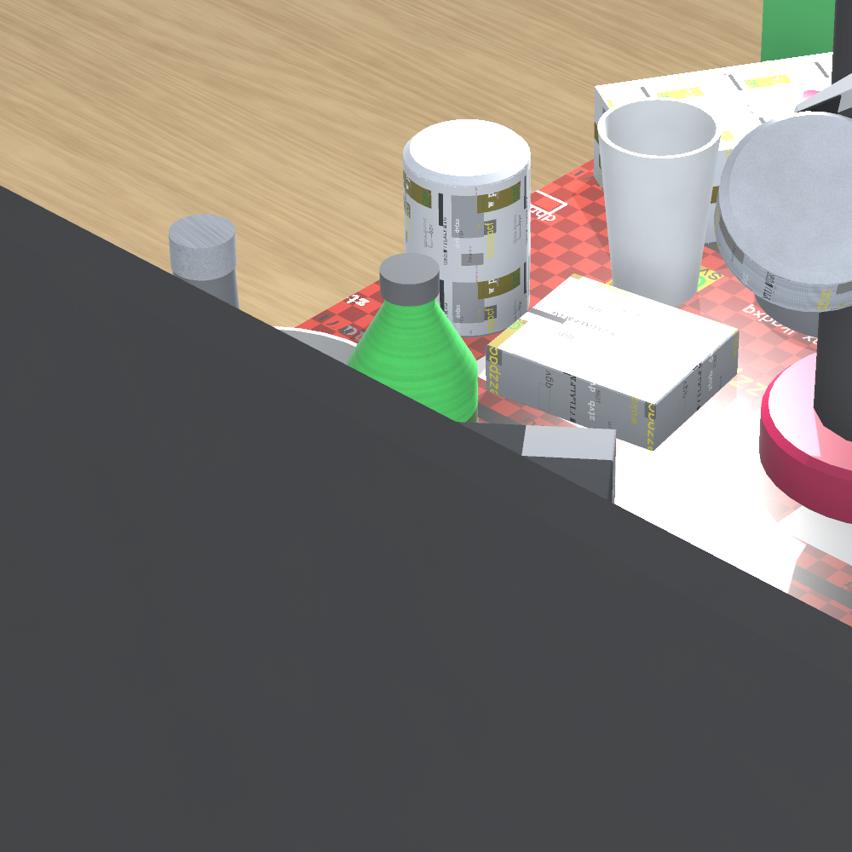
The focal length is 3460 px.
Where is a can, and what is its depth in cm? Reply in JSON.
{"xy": [471, 220], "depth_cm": 198.5}
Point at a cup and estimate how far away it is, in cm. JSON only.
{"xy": [658, 193], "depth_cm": 200.4}
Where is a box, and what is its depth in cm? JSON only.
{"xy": [612, 360], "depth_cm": 195.5}
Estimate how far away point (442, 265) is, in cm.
200.6
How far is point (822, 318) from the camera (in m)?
1.867
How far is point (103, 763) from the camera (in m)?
1.228
